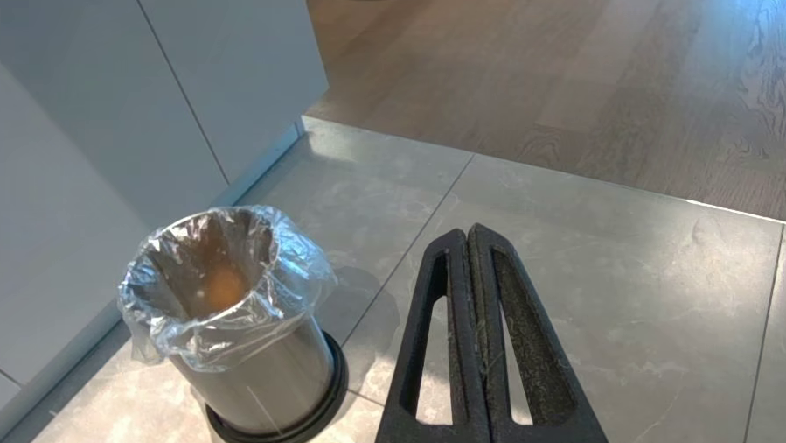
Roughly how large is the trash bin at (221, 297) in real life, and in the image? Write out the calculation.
True size ≈ 36.0 cm
Endpoints: (153, 233), (338, 406)
Size in pixels = √((338 - 153)² + (406 - 233)²) = 253 px
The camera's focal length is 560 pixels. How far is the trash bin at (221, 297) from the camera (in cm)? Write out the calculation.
Depth = focal length · true size / size in pixels = 560 · 36.0 / 253 = 79.7 cm
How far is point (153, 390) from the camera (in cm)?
91.9
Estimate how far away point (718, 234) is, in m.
0.961
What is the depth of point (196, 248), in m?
0.744
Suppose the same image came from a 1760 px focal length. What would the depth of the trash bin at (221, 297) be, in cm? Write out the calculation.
Depth = focal length · true size / size in pixels = 1760 · 36.0 / 253 = 250.4 cm
